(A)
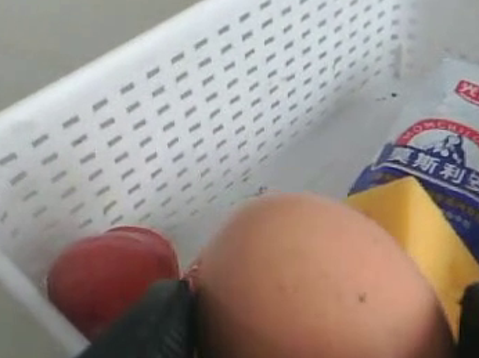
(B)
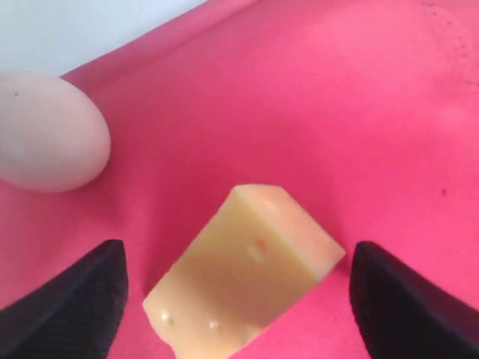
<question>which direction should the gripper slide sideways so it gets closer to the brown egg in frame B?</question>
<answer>left</answer>
